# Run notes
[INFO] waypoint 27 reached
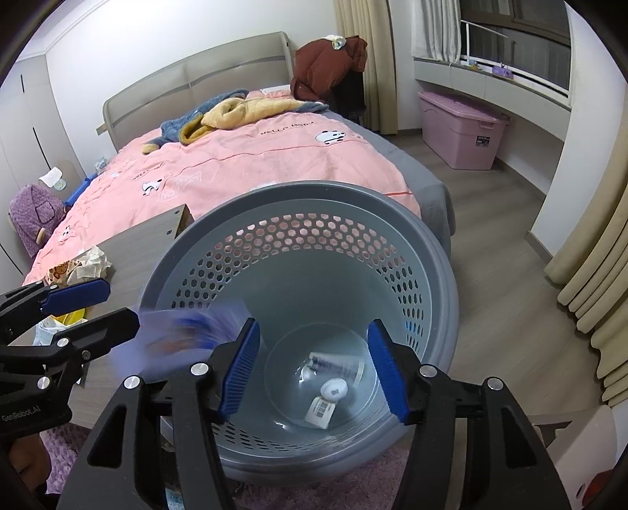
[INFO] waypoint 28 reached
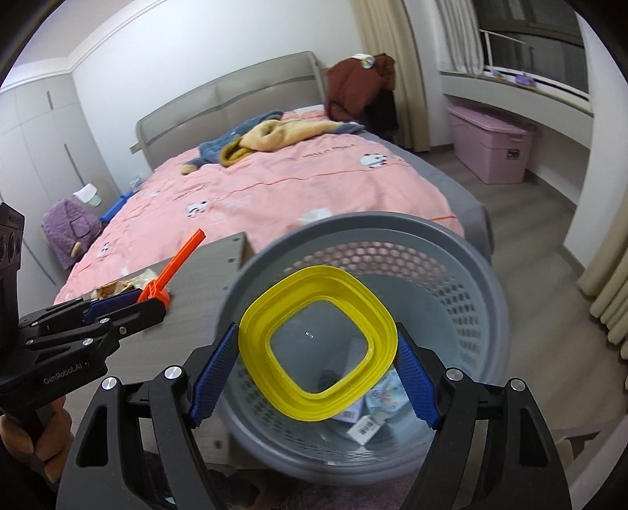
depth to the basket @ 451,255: 0.207 m.
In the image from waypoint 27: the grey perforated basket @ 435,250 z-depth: 0.155 m.
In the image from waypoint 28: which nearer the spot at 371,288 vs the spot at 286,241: The spot at 286,241.
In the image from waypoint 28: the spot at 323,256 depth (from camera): 0.292 m.
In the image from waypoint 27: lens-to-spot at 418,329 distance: 0.173 m.
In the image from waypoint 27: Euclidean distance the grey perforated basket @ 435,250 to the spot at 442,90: 2.141 m.
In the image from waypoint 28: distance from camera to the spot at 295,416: 0.094 m.
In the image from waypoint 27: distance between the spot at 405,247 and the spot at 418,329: 0.069 m.
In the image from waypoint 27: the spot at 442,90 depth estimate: 1.412 m.
